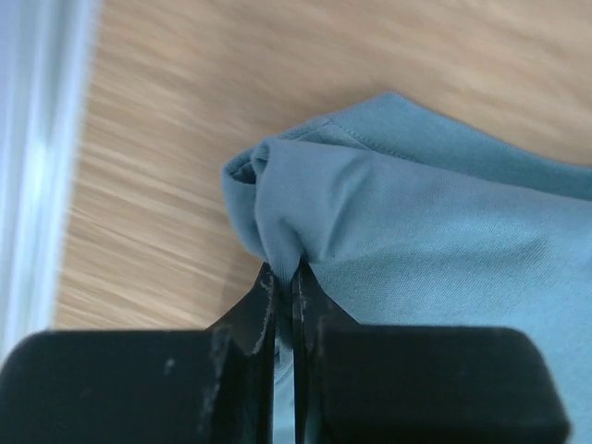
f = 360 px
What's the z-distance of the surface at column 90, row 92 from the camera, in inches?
It's about 6.3 inches away.

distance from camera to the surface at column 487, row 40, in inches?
Around 5.3 inches.

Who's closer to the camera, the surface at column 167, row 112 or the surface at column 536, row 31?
Closer: the surface at column 536, row 31

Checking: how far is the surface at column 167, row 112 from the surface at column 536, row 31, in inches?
Roughly 5.8 inches in a straight line.

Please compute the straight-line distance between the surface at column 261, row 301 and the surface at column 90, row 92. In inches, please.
Close to 5.1 inches.

